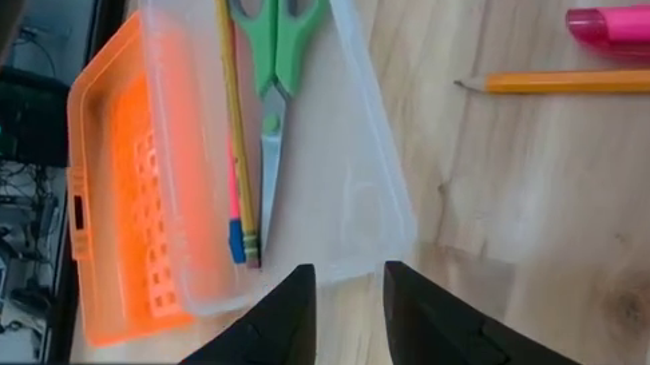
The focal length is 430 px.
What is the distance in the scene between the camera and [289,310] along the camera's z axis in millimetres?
76

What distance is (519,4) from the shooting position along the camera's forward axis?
17.4cm

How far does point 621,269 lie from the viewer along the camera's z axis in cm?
14.3

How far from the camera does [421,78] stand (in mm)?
196

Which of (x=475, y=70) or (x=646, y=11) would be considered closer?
(x=646, y=11)

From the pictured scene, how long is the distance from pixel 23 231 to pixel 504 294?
133.36 inches

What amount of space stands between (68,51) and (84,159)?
2728 millimetres

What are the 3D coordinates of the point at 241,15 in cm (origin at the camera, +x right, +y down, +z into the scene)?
(-4.9, -9.7, 25.6)

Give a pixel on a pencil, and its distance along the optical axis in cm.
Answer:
[233,111], 25.2 cm

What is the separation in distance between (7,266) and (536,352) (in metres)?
3.402

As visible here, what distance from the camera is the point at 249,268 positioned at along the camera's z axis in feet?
0.767

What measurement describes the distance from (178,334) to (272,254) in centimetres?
11.0

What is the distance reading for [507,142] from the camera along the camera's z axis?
0.170 m

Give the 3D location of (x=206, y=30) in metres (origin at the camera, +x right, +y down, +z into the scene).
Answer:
(-0.079, -0.101, 0.291)

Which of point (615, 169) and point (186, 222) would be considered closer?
point (615, 169)

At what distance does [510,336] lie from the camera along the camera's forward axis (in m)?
0.067

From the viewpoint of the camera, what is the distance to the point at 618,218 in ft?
0.476

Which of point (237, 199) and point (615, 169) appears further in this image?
point (237, 199)
